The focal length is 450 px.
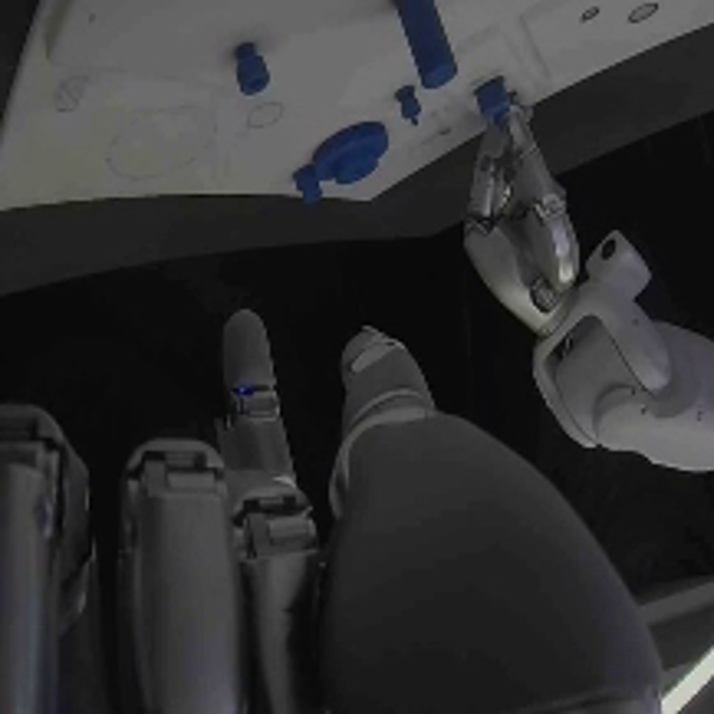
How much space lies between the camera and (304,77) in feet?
0.71

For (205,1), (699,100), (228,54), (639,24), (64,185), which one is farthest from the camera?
(699,100)

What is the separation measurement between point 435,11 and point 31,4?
0.518ft

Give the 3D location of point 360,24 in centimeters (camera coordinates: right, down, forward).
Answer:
(0.2, -12.3, 18.6)

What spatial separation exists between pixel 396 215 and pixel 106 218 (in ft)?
1.36

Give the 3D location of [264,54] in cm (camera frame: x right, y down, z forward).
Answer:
(-4.0, -10.9, 18.0)

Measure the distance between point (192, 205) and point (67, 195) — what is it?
4.46 inches

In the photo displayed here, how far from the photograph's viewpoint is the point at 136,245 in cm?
33.9

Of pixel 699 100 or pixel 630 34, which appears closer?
pixel 630 34

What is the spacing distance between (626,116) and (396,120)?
402 millimetres

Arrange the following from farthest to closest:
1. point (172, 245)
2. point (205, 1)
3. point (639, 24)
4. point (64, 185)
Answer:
1. point (172, 245)
2. point (639, 24)
3. point (64, 185)
4. point (205, 1)

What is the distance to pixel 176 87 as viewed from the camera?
0.622 feet

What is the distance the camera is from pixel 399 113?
1.018 feet

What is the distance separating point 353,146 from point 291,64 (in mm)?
120

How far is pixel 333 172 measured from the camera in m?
0.34

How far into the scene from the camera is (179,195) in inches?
11.89

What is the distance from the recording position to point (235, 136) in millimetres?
257

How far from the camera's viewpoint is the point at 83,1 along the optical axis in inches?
4.21

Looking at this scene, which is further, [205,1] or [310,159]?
[310,159]

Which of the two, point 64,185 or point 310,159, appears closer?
point 64,185

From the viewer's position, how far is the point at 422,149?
1.309ft

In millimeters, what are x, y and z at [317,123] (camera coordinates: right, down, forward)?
(-26, -126, 283)

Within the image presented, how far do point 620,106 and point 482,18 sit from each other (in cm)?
36.3
